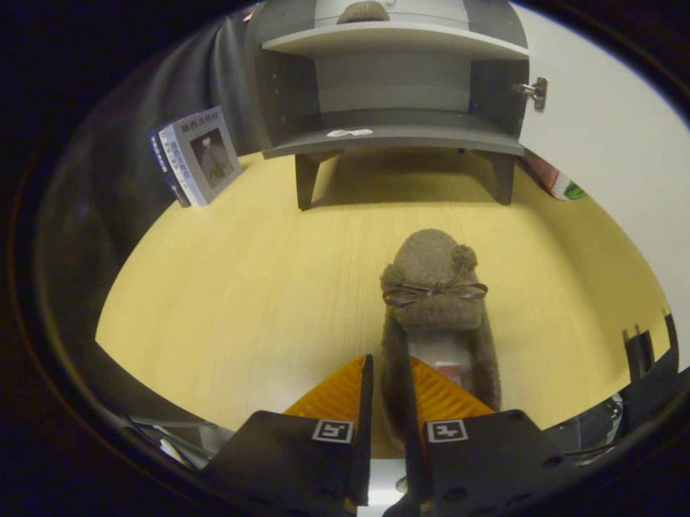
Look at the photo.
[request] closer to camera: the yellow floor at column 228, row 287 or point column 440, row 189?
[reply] yellow floor at column 228, row 287
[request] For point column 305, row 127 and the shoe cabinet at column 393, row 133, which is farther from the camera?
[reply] point column 305, row 127
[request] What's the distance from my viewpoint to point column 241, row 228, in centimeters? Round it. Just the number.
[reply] 38
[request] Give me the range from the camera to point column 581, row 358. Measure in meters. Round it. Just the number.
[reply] 0.13
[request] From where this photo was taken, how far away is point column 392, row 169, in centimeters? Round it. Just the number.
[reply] 44
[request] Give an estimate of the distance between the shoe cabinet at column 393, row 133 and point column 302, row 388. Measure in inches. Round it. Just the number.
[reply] 13
